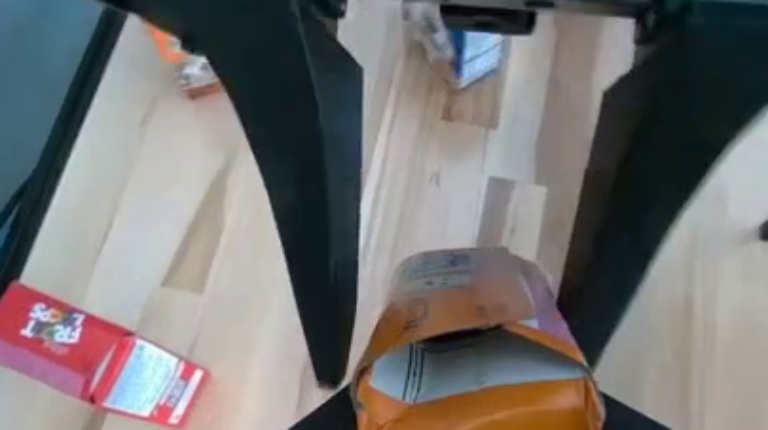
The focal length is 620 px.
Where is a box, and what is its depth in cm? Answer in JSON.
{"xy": [42, 338], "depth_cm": 29.7}
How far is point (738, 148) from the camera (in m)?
0.47
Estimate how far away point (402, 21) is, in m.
0.50
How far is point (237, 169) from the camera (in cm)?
46.4
